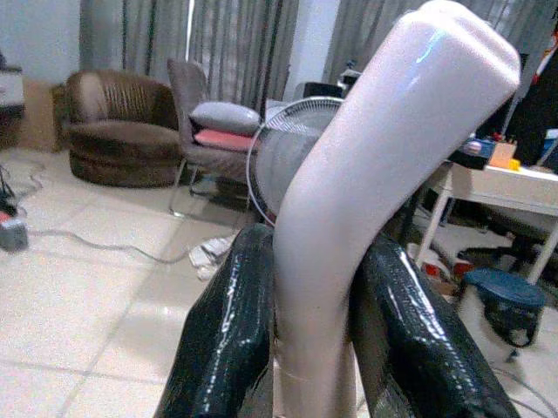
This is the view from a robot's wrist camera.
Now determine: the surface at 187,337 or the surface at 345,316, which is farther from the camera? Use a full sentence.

Seen from the camera, of the surface at 187,337 and the surface at 345,316 the further one is the surface at 345,316.

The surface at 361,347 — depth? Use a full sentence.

The range from the camera to the surface at 361,347 is 76 millimetres.

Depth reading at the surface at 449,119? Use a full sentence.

The surface at 449,119 lies at roughly 65 millimetres from the camera.

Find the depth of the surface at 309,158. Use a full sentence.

From where the picture was taken, the surface at 309,158 is about 76 millimetres away.

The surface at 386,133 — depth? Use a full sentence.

Along the camera's viewing axis, the surface at 386,133 is 66 millimetres out.

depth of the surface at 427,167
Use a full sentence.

Along the camera's viewing axis, the surface at 427,167 is 72 millimetres out.

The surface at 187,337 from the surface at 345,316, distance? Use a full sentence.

The real-world distance between the surface at 187,337 and the surface at 345,316 is approximately 37 millimetres.

